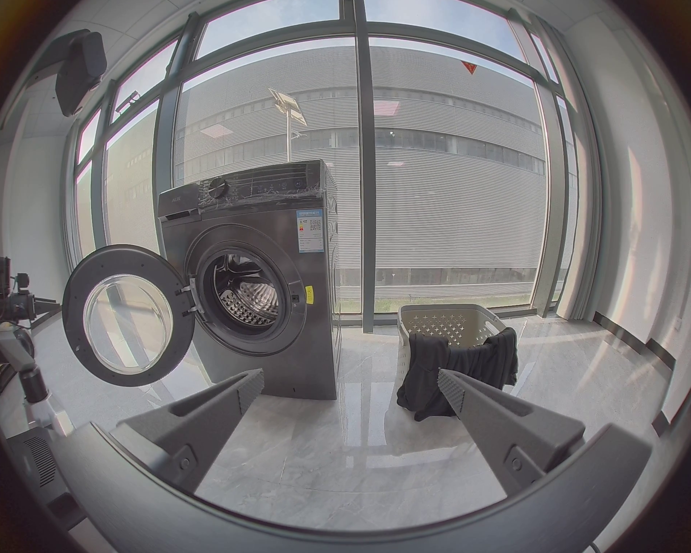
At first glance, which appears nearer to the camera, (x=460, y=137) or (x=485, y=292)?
(x=460, y=137)

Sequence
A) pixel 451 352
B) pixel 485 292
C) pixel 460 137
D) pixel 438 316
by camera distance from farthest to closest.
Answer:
1. pixel 485 292
2. pixel 460 137
3. pixel 438 316
4. pixel 451 352

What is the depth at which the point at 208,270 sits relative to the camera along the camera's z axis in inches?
21.11

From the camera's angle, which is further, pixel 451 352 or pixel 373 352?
pixel 373 352

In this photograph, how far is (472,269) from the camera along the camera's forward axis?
1.153 m

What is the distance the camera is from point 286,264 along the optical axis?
0.499 m

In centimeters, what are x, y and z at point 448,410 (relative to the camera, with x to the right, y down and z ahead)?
(37.1, 48.2, 53.5)

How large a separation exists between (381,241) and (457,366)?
2.674 ft

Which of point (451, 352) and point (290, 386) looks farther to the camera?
point (290, 386)

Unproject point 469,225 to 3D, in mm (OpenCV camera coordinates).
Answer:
(803, -330, 1067)

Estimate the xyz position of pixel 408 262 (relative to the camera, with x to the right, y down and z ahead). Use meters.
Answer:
(0.396, -0.087, 1.158)

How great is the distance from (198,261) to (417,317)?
0.819 meters

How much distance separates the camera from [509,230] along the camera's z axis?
105.6 cm

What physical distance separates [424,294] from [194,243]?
49.85 inches

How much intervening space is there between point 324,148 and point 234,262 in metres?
0.805

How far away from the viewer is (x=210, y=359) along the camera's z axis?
0.631m

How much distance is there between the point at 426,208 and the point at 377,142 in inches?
19.08

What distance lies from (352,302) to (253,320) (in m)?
0.694

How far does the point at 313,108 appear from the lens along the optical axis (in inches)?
34.89

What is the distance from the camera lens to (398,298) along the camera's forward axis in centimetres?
123.4

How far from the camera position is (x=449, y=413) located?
542 millimetres

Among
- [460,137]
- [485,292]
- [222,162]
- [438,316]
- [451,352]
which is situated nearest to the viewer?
[451,352]

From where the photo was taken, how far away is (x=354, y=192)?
1032 millimetres
